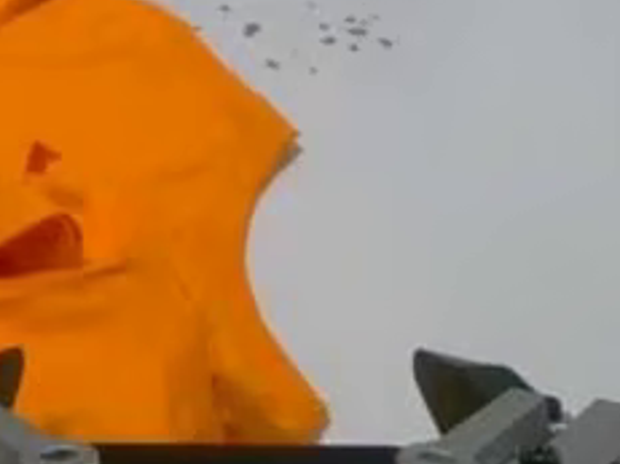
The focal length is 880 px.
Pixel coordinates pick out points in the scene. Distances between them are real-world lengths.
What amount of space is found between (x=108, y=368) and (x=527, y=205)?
173 mm

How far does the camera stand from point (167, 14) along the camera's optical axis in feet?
1.490

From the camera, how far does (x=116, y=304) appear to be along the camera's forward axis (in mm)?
274

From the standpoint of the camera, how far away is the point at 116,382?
9.92 inches

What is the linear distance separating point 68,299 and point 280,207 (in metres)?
0.093

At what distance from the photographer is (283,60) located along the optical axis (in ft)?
1.409

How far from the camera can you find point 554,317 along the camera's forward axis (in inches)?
11.69

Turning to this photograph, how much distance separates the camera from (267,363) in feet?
0.856

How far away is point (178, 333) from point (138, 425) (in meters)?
0.034

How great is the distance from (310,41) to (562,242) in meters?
0.179

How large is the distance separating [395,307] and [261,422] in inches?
2.68

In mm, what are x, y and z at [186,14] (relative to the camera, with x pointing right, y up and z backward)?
(-68, 119, -469)

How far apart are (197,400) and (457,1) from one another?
12.76 inches

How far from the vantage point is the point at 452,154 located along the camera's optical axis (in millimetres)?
370

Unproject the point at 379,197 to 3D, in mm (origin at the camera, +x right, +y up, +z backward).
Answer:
(25, 14, -344)

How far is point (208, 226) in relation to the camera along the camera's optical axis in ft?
1.030

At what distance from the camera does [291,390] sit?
25.5cm

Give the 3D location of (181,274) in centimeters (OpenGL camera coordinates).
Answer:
(-4.4, -1.4, -29.1)
